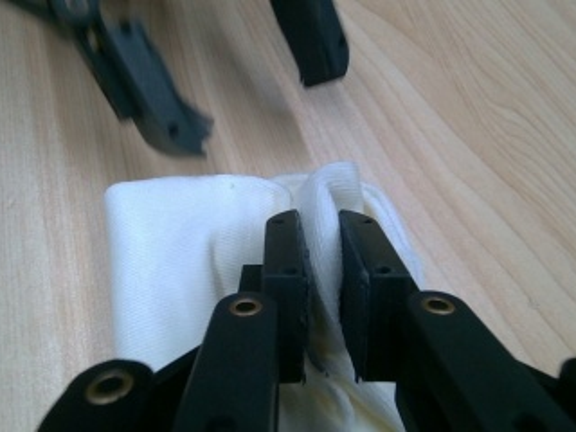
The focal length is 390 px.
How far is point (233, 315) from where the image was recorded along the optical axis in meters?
0.06

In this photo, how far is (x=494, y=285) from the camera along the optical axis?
5.55 inches

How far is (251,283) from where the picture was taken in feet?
0.27

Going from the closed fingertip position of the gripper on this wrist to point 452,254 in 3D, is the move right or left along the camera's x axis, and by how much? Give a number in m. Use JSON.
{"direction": "right", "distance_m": 0.052}

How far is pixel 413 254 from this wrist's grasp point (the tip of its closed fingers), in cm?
3.9

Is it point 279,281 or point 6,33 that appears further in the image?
point 6,33

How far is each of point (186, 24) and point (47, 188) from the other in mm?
95

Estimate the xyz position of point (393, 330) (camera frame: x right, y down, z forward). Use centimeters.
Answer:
(1.9, 2.1, 7.2)

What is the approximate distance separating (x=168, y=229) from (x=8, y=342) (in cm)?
6.0

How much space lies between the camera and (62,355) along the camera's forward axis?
0.11 m

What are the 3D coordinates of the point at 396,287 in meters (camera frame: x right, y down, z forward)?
(0.020, 0.013, 0.070)

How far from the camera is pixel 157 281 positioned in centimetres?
9.0

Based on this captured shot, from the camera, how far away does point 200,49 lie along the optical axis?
0.17m

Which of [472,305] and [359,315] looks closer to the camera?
[359,315]

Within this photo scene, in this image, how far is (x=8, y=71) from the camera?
148 millimetres

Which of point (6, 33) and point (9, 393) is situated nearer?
point (9, 393)

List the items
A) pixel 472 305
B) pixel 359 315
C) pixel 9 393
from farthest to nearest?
pixel 472 305, pixel 9 393, pixel 359 315

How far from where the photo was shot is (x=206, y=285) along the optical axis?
3.63 inches

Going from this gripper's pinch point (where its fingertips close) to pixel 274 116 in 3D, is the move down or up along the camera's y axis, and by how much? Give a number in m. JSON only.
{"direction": "up", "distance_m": 0.047}

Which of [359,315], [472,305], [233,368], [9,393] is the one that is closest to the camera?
[233,368]

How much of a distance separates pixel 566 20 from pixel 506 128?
0.349 ft

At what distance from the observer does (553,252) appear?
0.15 m

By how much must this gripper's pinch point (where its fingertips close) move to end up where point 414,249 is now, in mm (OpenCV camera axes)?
(37, 6, 30)

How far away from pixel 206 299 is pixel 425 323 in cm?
5.0

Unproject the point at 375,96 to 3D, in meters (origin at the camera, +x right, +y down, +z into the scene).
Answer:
(0.039, -0.053, 0.173)

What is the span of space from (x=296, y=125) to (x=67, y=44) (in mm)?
99

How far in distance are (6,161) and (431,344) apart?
0.14m
